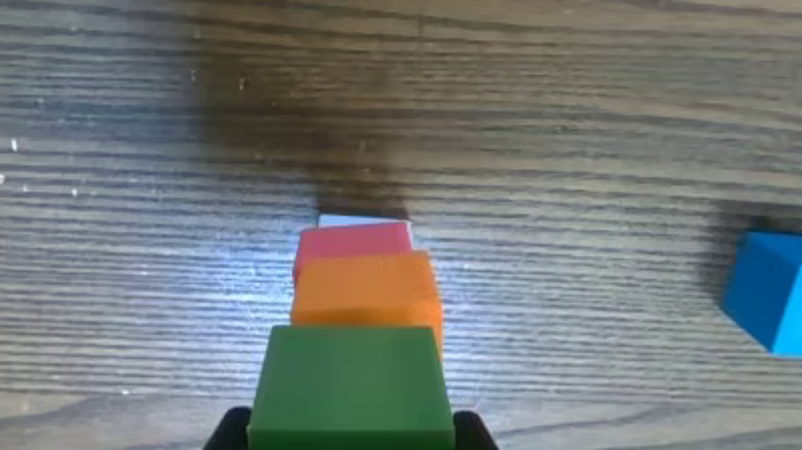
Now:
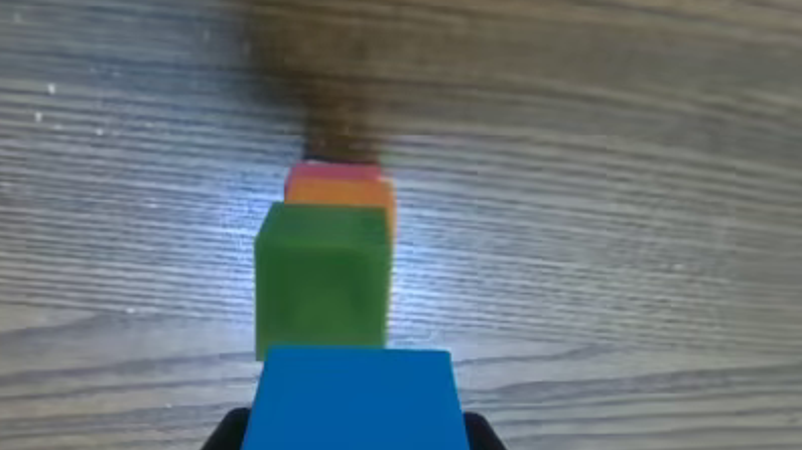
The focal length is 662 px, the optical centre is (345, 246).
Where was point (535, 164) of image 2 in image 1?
[594, 202]
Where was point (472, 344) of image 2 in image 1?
[525, 411]
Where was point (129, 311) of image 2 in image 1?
[125, 393]
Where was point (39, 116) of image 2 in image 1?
[1, 177]
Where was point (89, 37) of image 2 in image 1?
[54, 81]
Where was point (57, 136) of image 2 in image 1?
[25, 199]
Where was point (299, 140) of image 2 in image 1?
[310, 189]
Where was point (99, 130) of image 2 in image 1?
[74, 189]
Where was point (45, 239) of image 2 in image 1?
[20, 317]
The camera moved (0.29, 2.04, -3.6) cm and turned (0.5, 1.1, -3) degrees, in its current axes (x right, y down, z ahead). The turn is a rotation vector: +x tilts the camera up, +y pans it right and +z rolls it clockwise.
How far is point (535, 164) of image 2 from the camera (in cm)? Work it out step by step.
Match in image 1: (594, 202)
Lens distortion: small
With the camera's turn undone = (594, 202) rotated by (-0.5, -1.1, 3) degrees = (581, 221)
Shift in y = 221 - 164 = 57 px
Pixels from centre = 221 - 246 = -25 px
Depth = (focal length * move down - pixels from centre * move ahead) / shift = (662 * 2.04 - (-25) * (-3.6)) / 57 = (1350.48 - 90) / 57 = 1260.48 / 57 = 22.1 cm
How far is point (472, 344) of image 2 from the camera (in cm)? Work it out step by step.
Match in image 1: (525, 411)
Lens distortion: small
With the camera's turn undone = (525, 411) rotated by (-0.5, -1.1, 3) degrees = (503, 425)
Shift in y = 425 - 344 = 81 px
Pixels from centre = 425 - 246 = 179 px
Depth = (focal length * move down - pixels from centre * move ahead) / shift = (662 * 2.04 - 179 * (-3.6)) / 81 = (1350.48 - (-644.4)) / 81 = 1994.88 / 81 = 24.6 cm
